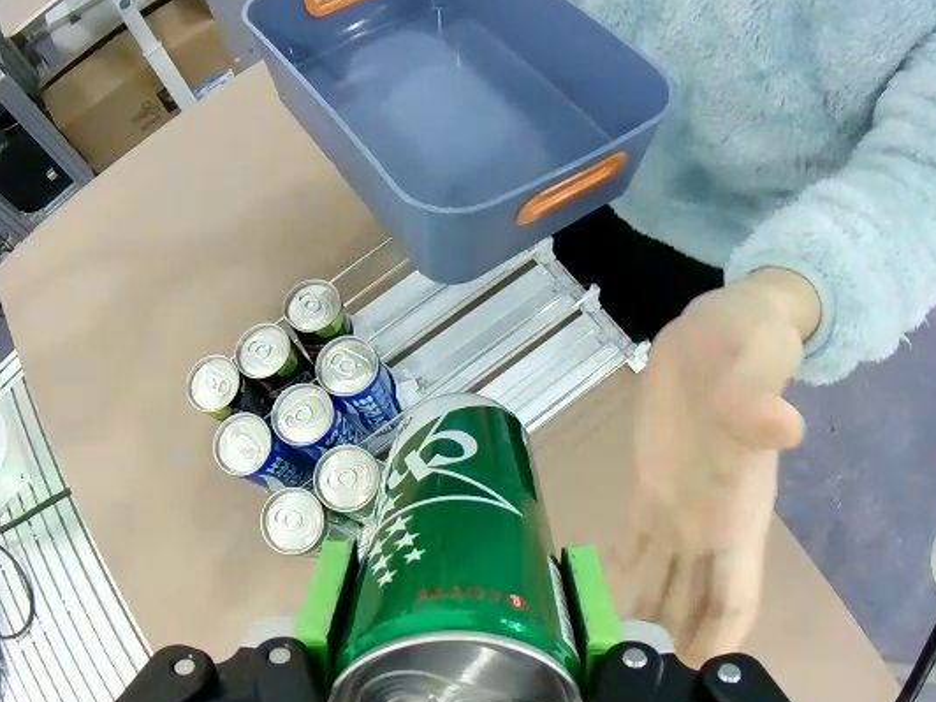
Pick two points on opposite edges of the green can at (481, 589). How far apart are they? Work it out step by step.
Actual size ≈ 4.1 cm
Opposite edges: (354, 589), (562, 589)
Size in pixels = 562 - 354 = 208 px
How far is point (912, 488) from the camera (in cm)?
138.6
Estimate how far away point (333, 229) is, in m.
0.710
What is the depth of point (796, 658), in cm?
52.5
